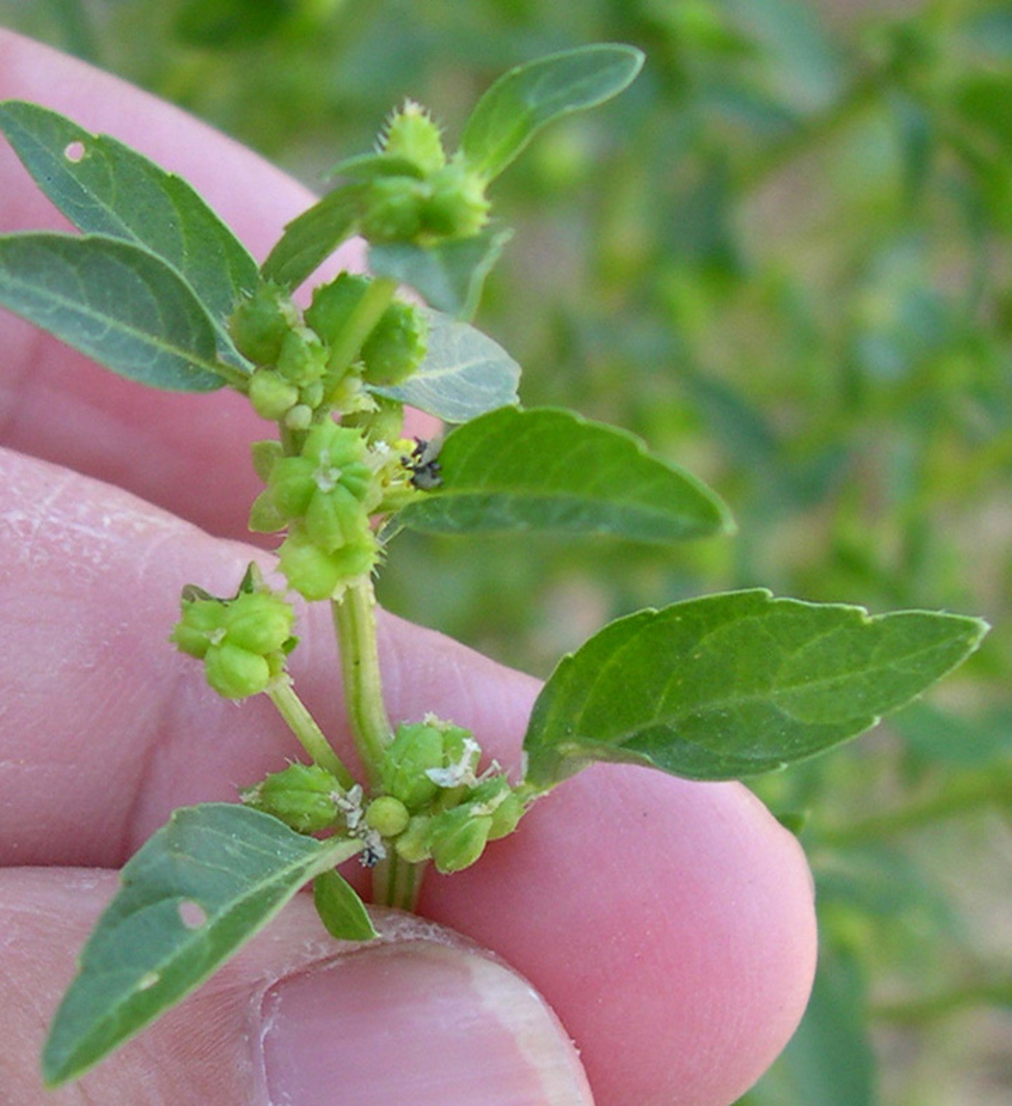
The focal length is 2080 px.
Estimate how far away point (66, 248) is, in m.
0.083
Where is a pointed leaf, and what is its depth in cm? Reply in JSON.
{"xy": [735, 683], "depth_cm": 9.2}
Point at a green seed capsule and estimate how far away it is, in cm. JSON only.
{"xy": [298, 797], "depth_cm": 9.3}
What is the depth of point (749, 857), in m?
0.110
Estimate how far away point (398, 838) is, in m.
0.096
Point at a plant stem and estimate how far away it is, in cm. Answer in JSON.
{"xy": [361, 672], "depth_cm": 9.4}
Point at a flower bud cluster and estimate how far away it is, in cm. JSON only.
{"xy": [322, 350], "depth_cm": 8.8}
